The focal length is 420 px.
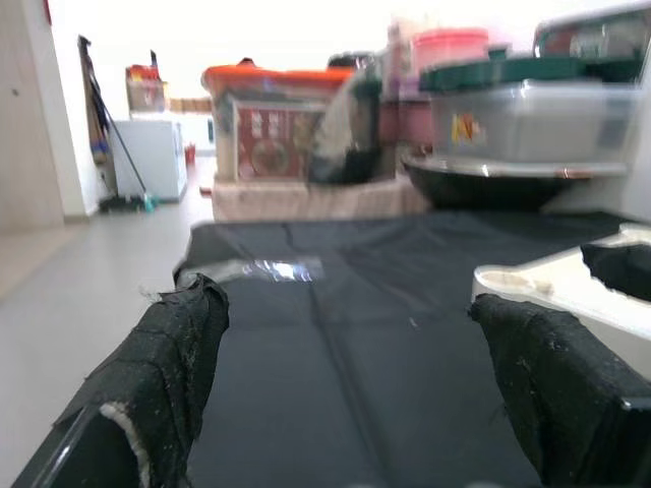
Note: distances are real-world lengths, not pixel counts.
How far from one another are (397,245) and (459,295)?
16.9cm

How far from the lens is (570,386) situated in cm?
6.9

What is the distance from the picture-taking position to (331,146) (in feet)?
3.375

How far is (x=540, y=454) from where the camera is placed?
76mm

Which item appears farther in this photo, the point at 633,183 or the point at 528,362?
the point at 633,183

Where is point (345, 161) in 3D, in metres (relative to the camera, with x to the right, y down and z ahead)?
(0.039, -0.202, 1.049)

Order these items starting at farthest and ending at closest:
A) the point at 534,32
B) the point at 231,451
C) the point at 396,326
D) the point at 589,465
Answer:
the point at 534,32, the point at 396,326, the point at 231,451, the point at 589,465

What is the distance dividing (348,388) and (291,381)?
0.043 meters

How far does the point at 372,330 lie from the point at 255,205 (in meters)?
0.701

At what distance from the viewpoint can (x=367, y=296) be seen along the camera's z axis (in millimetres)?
446

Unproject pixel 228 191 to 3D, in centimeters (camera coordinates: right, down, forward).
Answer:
(-24.6, -11.9, 100.0)

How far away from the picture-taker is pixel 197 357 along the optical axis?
3.27 inches

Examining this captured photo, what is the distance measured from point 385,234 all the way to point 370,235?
0.96 inches

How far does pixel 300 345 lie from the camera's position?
357 mm

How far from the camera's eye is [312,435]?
0.262 meters

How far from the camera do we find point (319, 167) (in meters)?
1.033

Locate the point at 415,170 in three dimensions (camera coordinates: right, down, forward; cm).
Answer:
(17.8, -14.7, 86.1)

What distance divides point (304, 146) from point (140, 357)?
99.9 cm

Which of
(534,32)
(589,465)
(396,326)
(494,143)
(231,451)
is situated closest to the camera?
(589,465)

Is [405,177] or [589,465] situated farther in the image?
[405,177]

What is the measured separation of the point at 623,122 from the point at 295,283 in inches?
27.50

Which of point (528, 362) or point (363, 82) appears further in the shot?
point (363, 82)

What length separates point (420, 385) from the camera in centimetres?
31.0
